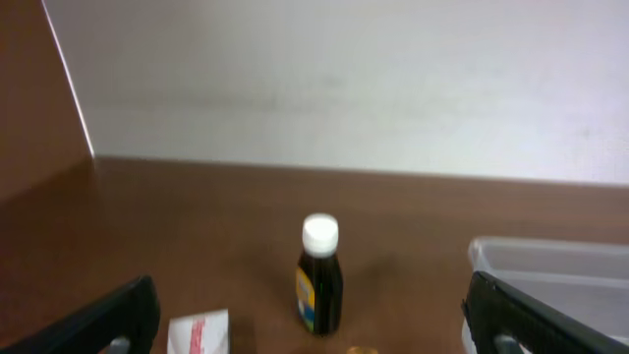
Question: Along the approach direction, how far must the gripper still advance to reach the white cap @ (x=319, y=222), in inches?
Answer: 6.1 in

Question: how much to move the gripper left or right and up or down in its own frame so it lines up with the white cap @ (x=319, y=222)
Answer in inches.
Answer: 0.2 in to the right, 3.2 in down

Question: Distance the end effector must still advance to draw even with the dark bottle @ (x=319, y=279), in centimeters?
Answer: 13.3 cm

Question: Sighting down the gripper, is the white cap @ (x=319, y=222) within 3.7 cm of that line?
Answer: nope

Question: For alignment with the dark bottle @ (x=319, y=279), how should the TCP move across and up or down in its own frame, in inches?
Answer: 0.2 in to the right, 4.9 in down

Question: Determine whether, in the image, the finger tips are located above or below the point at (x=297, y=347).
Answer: above

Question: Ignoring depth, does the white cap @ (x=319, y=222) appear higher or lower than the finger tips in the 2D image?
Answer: higher

